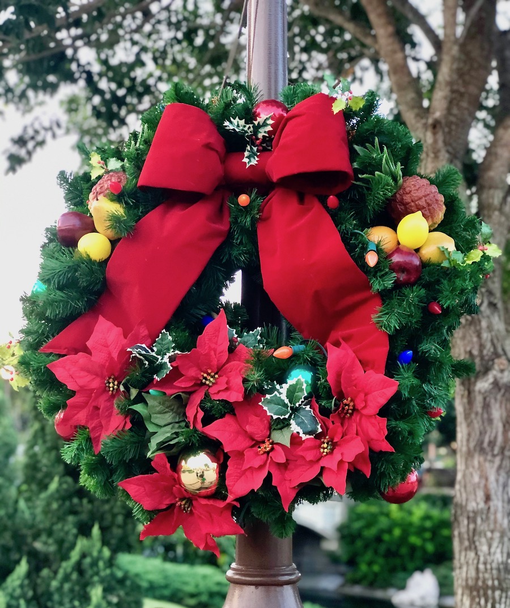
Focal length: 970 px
* **est. distance the bow loop at (311, 149) to the point at (195, 219):** 0.8 ft
* **camera range to the bow loop at (311, 149):** 5.6 ft
* **real distance the gold ornament ball at (199, 472) to the christmas wreath at (205, 352):** 0.7 ft
* **the yellow pear at (105, 215) depth (from camera):** 5.9 ft
* **line length the red fabric bow at (281, 232) to the yellow pear at (105, 215):** 1.1 ft
